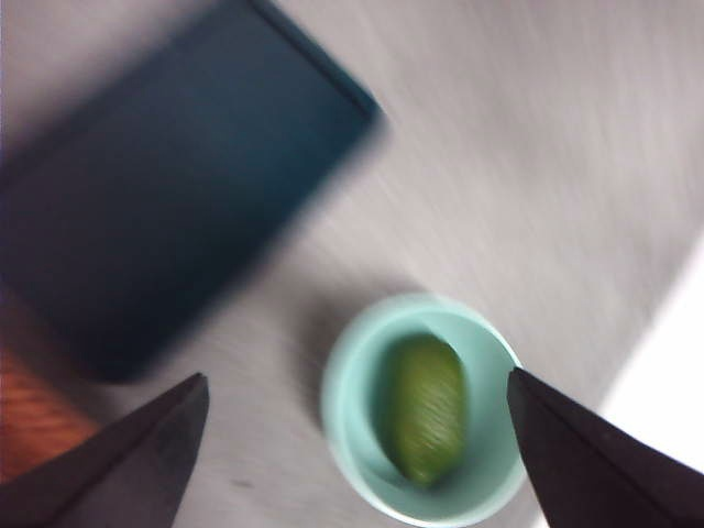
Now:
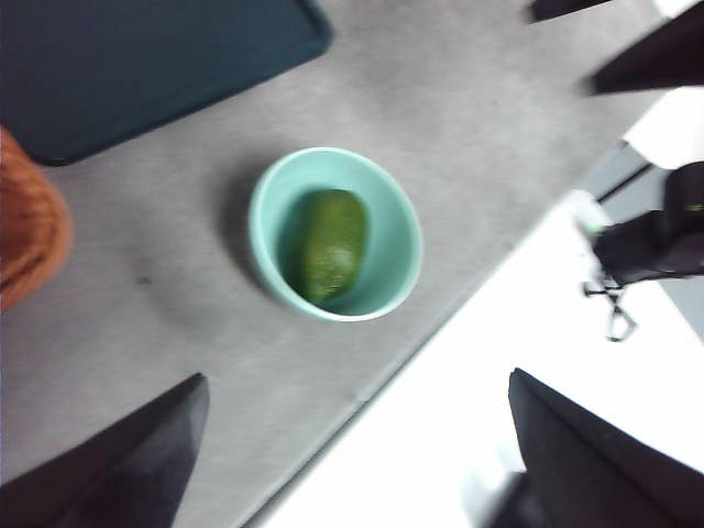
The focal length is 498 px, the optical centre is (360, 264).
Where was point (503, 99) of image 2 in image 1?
[621, 121]
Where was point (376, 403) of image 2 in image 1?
out of view
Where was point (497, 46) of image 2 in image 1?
[606, 51]
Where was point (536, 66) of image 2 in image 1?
[662, 58]
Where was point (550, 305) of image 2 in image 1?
out of view
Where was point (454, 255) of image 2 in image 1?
[580, 352]
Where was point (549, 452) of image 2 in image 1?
on the gripper
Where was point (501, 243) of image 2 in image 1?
[640, 319]
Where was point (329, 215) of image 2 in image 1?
[417, 383]
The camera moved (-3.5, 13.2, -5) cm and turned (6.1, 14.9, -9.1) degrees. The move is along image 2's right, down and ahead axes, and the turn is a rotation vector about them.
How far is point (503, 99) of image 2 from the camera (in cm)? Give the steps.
In image 1: (621, 121)
Lens distortion: small
With the camera's turn undone = (621, 121) rotated by (-6.1, -14.9, 9.1) degrees = (482, 216)
Parallax in y = 216 − 99 = 117 px
Pixels from centre = 216 − 264 = -48 px
Depth = (focal length × move down − pixels from centre × move ahead) / parallax = (498 × 13.2 − (-48) × (-5)) / 117 = (6573.6 − 240) / 117 = 6333.6 / 117 = 54.1 cm
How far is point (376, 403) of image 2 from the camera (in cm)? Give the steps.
In image 1: out of view, so can't triangulate
Depth ≈ 36.1 cm
